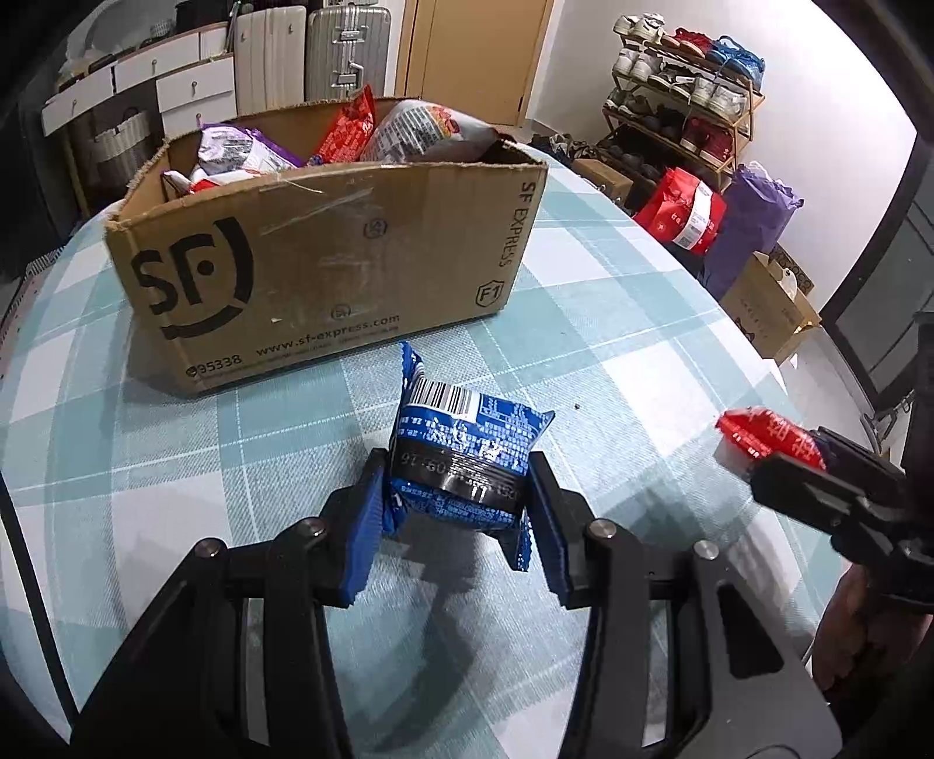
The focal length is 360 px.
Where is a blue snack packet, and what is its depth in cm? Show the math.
Position in the image: (459, 446)
Edges: (390, 443), (527, 467)
Span in the image = √((527 - 390)² + (467 - 443)²) = 139 px
True span ≈ 4.4 cm
Depth = focal length × true span / span in the image = 360 × 4.4 / 139 = 11.4 cm
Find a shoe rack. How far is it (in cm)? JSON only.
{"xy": [721, 172], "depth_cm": 117.5}
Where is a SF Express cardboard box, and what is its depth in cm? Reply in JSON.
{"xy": [257, 275], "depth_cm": 14.1}
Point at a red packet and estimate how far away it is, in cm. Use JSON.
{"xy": [351, 127], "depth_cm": 21.4}
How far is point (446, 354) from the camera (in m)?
0.236
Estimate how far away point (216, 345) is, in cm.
15.7
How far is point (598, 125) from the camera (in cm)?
188.5
